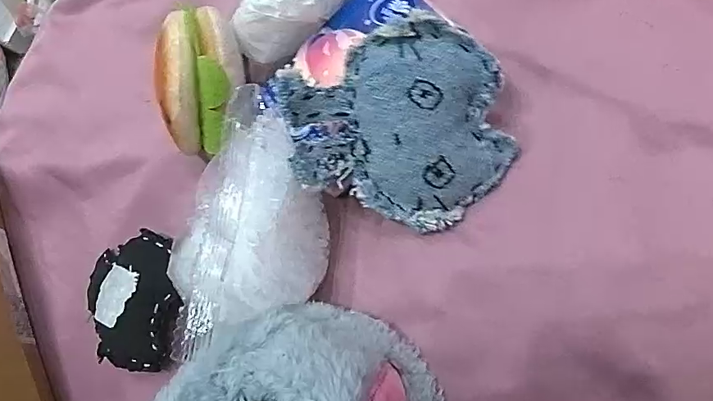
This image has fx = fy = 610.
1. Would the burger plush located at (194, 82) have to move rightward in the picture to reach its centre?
yes
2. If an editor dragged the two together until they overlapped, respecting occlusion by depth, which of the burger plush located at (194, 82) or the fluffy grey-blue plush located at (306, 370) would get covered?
the burger plush
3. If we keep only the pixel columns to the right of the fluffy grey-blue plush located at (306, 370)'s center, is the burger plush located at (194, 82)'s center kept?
no
